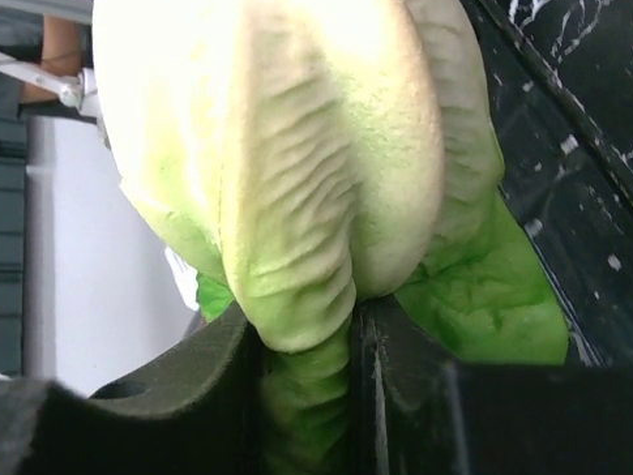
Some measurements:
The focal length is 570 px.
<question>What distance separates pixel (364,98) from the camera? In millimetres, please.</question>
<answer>about 91 mm</answer>
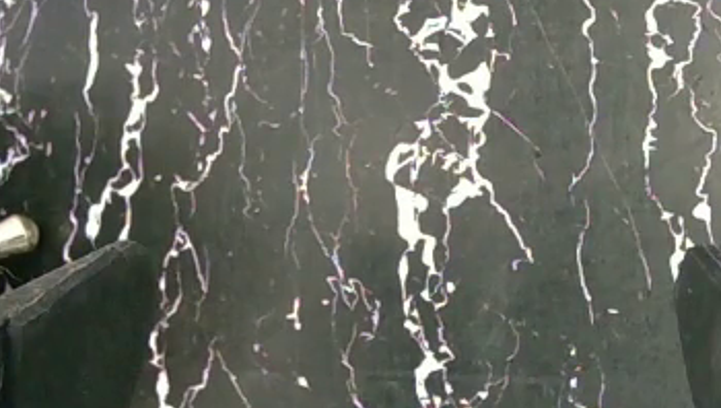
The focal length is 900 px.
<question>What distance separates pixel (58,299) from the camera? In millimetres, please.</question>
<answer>about 119 mm</answer>
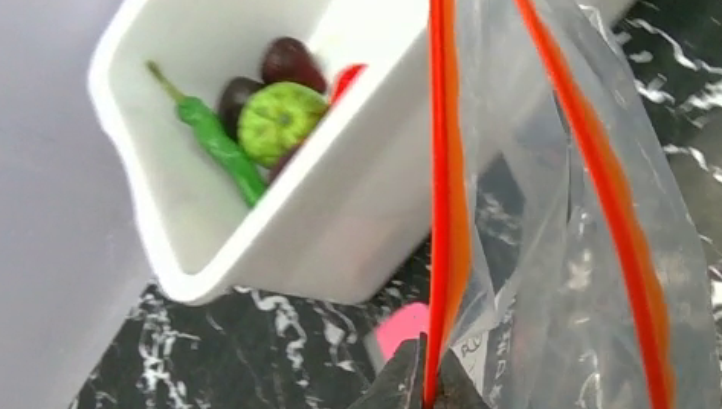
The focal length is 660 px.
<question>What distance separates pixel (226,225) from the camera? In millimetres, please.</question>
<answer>about 483 mm</answer>
